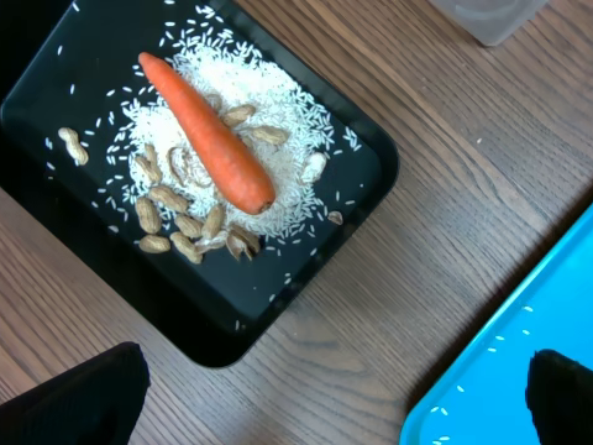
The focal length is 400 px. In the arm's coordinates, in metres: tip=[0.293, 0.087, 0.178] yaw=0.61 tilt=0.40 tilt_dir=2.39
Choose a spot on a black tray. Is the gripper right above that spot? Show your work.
Black tray: at (9, 104)
Where the gripper would land: (360, 257)
Error right in the picture ≈ -0.256 m
Error up in the picture ≈ 0.105 m
Picture right, in the arm's axes = (cos(yaw), sin(yaw)) = (cos(0.61), sin(0.61)) = (0.820, 0.573)
Picture up, in the arm's axes = (-sin(yaw), cos(yaw)) = (-0.573, 0.820)
Move = error right · picture right + error up · picture up = -0.256 · (0.820, 0.573) + 0.105 · (-0.573, 0.820) = (-0.270, -0.061) m
Target = tip + move = (0.293, 0.087) + (-0.270, -0.061) = (0.023, 0.026) m
Length of the move = √((-0.270)² + (-0.061)²) = 0.277 m
Lined up (within 0.02 m)? 0.277 ≥ 0.02, so no
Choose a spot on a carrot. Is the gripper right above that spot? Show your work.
Carrot: at (242, 181)
Where the gripper would land: (360, 257)
Error right in the picture ≈ -0.069 m
Error up in the picture ≈ 0.050 m
Picture right, in the arm's axes = (cos(yaw), sin(yaw)) = (cos(0.61), sin(0.61)) = (0.820, 0.573)
Picture up, in the arm's axes = (-sin(yaw), cos(yaw)) = (-0.573, 0.820)
Move = error right · picture right + error up · picture up = -0.069 · (0.820, 0.573) + 0.050 · (-0.573, 0.820) = (-0.085, 0.001) m
Target = tip + move = (0.293, 0.087) + (-0.085, 0.001) = (0.208, 0.088) m
Length of the move = √((-0.085)² + 0.001²) = 0.085 m
Lined up (within 0.02 m)? 0.085 ≥ 0.02, so no
